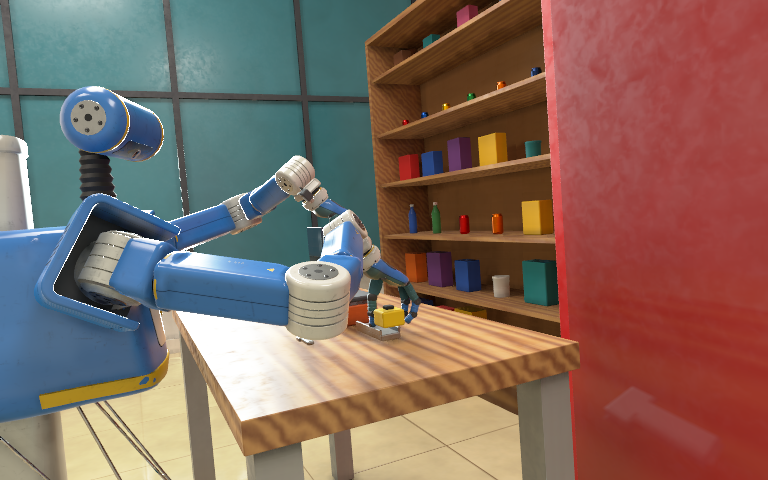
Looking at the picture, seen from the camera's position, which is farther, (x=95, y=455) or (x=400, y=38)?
(x=400, y=38)

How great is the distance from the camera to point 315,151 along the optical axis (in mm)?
4910

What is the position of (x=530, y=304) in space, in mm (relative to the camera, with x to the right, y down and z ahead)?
(782, 344, 2844)

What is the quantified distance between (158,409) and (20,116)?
8.058 ft

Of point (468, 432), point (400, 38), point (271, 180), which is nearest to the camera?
point (271, 180)

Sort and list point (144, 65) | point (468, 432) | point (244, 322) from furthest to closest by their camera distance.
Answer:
1. point (144, 65)
2. point (468, 432)
3. point (244, 322)

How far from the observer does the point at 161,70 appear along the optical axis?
4334 mm

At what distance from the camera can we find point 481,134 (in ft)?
11.67

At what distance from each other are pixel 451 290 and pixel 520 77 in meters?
1.40

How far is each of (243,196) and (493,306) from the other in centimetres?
186.1

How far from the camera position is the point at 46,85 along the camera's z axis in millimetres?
3993

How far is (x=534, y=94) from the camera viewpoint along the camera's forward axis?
2801 mm

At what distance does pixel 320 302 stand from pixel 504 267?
9.370 ft

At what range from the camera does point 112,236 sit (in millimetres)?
811

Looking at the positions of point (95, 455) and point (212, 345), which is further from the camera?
point (95, 455)

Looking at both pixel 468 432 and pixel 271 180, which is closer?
pixel 271 180

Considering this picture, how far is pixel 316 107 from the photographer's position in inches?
193.21

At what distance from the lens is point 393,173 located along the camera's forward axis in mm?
4122

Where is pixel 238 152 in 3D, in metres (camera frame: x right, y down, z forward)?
(-1.259, -0.757, 4.610)

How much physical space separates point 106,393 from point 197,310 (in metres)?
0.27

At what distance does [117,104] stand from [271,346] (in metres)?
0.56

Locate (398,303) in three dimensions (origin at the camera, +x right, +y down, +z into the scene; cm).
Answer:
(4.2, 18.4, 154.3)

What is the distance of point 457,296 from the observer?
10.723ft
